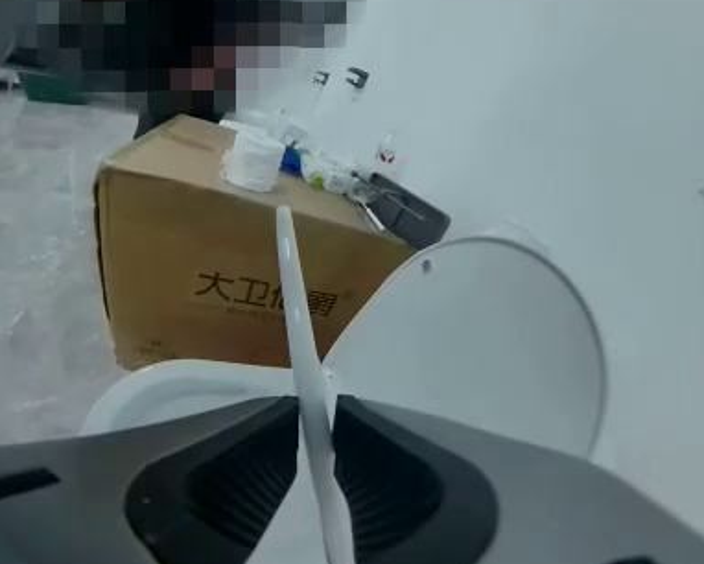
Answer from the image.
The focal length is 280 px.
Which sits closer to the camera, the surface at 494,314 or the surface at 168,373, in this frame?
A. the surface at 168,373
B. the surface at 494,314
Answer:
B
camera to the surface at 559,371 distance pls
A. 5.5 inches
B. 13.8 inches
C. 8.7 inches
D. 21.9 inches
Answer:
C
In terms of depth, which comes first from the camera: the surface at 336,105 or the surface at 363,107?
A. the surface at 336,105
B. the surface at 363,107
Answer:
B
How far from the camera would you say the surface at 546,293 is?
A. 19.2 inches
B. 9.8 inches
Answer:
B
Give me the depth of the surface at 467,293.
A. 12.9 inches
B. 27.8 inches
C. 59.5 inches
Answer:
A
